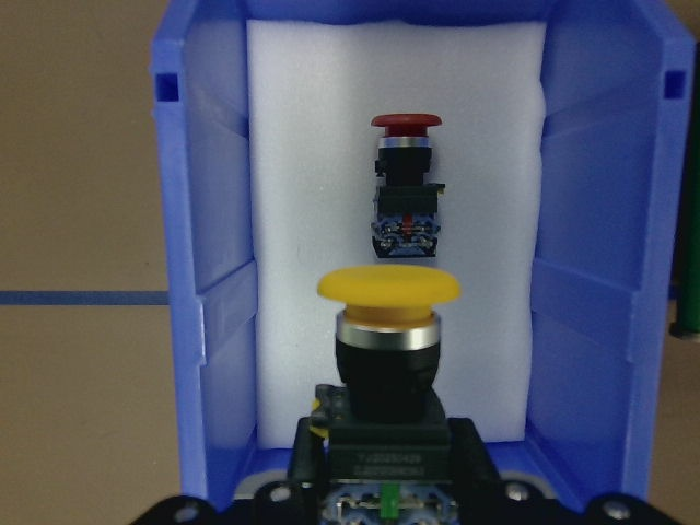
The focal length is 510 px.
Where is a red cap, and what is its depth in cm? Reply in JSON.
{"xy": [401, 125], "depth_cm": 26.5}
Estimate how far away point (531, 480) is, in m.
0.119
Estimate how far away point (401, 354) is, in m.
0.134
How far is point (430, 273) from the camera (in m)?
0.149
